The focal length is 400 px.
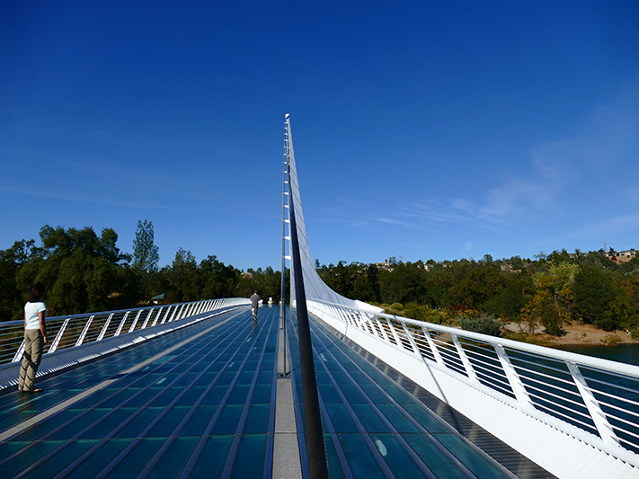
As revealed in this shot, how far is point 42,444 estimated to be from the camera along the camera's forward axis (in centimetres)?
363

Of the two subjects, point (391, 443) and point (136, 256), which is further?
point (136, 256)

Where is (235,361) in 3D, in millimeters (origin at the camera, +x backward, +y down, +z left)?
(-8226, 2554, 1759)

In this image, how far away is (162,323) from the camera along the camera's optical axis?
14237mm

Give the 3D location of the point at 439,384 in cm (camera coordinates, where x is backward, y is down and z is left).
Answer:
(-532, 196, -161)

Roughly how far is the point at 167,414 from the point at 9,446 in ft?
4.66

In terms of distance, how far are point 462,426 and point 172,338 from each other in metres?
10.6

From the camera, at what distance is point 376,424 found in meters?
4.21

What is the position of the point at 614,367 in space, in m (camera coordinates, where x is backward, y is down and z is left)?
(-2.45, 0.79, -1.83)

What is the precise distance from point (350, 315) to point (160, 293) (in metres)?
70.4

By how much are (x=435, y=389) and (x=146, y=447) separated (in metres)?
3.60

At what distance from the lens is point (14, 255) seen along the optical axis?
4873cm

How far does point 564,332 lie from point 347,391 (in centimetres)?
5121

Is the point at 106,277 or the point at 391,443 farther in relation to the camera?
the point at 106,277

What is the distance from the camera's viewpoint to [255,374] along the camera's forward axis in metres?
6.87

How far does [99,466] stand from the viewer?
3191mm

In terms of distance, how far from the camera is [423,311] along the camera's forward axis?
42073 millimetres

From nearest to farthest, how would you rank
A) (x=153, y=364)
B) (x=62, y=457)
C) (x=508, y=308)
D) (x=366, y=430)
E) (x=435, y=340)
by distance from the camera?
(x=62, y=457) → (x=366, y=430) → (x=435, y=340) → (x=153, y=364) → (x=508, y=308)

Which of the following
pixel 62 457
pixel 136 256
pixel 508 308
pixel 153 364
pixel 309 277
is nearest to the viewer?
pixel 62 457

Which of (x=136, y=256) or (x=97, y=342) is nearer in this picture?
(x=97, y=342)

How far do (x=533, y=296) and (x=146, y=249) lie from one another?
6250 centimetres

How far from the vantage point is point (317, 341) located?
1197 centimetres

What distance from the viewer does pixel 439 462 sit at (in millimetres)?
3296
